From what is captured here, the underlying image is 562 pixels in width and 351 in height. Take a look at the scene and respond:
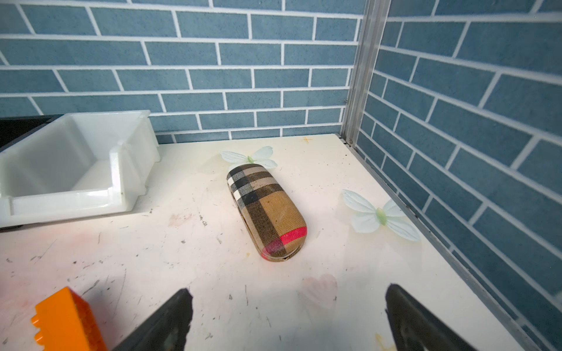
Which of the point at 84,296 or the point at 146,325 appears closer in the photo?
the point at 146,325

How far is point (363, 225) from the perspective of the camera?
0.272m

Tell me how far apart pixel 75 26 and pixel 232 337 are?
0.518m

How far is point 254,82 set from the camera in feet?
1.373

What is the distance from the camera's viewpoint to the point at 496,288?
25.6 cm

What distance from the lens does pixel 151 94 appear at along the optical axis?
1.353 feet

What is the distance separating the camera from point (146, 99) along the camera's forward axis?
0.415m

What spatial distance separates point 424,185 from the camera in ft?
1.175

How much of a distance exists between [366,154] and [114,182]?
50.5 cm

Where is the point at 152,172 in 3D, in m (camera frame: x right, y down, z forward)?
(-0.232, -0.015, 0.348)

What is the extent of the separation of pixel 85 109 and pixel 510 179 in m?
0.724

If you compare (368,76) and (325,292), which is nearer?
(325,292)

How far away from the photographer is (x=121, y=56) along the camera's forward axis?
0.370 metres

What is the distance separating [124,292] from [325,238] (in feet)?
0.727

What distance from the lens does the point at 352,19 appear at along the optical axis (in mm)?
379

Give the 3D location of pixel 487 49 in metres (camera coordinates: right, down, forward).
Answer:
(0.259, -0.158, 0.251)

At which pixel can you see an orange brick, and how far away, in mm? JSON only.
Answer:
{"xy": [66, 322], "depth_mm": 150}

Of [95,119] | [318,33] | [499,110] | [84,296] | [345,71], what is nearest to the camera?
[84,296]
